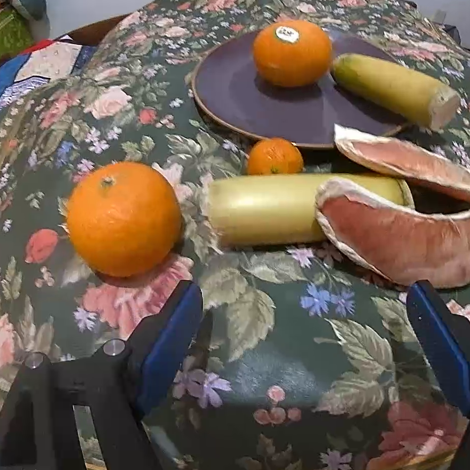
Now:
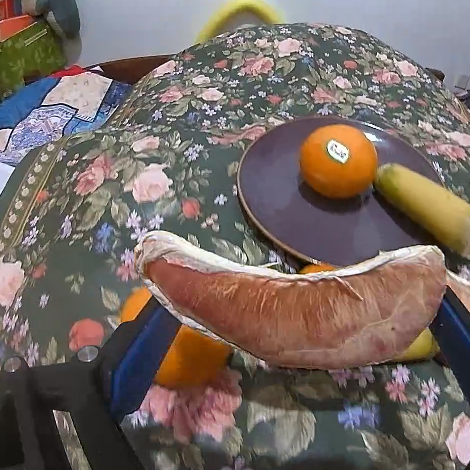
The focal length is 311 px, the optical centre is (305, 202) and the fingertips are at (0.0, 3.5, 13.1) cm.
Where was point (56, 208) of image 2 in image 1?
[25, 149]
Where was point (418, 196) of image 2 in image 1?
[378, 77]
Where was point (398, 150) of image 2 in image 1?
[357, 45]
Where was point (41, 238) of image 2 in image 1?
[10, 179]
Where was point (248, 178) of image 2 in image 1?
[204, 81]
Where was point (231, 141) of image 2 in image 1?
[190, 59]
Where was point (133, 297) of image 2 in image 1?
[82, 191]
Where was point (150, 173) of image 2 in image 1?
[109, 94]
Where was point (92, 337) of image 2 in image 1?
[46, 246]
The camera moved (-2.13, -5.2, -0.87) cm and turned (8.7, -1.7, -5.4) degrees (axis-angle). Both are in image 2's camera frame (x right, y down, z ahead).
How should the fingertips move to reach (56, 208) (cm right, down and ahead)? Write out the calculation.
Same point in image 1: (25, 149)
Lens distortion: too large to triangulate
Estimated depth ≈ 23.5 cm
Right of the camera ≈ -24.7 cm
Down from the camera ≈ 0.6 cm
From the fingertips = (right, down, depth) − fingertips = (-24.7, 0.6, 23.5) − (0.0, 3.5, 13.1) = (-24.7, -2.9, 10.4) cm
Would the fingertips close on that exact spot? no
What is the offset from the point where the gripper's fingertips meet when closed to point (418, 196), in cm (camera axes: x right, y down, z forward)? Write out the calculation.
Same point in image 1: (378, 77)
Lens distortion: too large to triangulate
Estimated depth ≈ 23.8 cm
Right of the camera ≈ 9.1 cm
Down from the camera ≈ -0.5 cm
From the fingertips = (right, down, depth) − fingertips = (9.1, -0.5, 23.8) − (0.0, 3.5, 13.1) = (9.1, -4.0, 10.7) cm
Would the fingertips close on that exact spot? no
